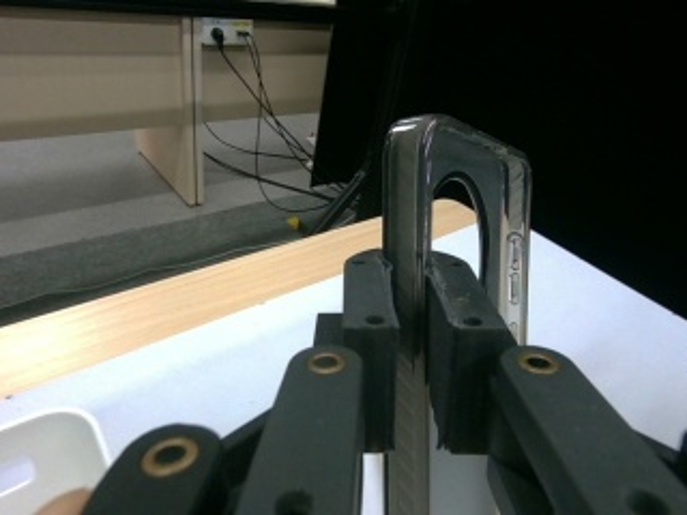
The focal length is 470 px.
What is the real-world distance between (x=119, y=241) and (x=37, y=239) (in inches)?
9.61

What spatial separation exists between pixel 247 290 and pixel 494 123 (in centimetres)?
97.5

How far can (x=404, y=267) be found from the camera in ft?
0.344

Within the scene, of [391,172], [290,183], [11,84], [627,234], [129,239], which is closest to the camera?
[391,172]

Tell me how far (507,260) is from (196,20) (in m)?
1.553

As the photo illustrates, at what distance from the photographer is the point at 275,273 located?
1.702 feet

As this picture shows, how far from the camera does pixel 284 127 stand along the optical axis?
6.189 ft

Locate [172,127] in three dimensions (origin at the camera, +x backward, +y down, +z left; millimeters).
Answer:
(-1690, -464, 606)

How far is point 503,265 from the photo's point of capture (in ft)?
0.528

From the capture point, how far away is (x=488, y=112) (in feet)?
4.049

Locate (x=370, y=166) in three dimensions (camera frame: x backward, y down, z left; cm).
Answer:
(-157.3, -30.8, -9.3)

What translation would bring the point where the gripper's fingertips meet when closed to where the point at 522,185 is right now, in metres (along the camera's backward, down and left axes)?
(-0.045, -0.032, -0.047)

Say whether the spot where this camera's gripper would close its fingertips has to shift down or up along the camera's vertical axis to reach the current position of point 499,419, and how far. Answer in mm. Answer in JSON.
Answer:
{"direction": "down", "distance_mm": 19}

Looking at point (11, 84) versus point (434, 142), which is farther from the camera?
point (11, 84)

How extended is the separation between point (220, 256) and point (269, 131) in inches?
33.37

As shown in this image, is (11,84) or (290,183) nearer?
(11,84)

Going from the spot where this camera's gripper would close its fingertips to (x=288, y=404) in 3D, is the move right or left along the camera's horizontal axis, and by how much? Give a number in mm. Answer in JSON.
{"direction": "left", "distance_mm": 22}

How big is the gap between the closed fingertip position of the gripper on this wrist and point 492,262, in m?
0.060

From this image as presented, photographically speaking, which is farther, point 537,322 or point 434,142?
point 537,322

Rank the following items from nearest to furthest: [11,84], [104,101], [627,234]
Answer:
[627,234] < [11,84] < [104,101]

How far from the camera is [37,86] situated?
1.353 m

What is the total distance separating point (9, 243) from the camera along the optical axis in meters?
1.521

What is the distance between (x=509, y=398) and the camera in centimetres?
6.6

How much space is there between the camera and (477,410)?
0.080 m

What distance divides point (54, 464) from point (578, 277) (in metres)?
0.542

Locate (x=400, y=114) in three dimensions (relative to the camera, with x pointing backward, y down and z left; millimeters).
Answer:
(-1445, -445, -179)

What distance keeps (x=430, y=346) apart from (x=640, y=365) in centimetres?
45.1
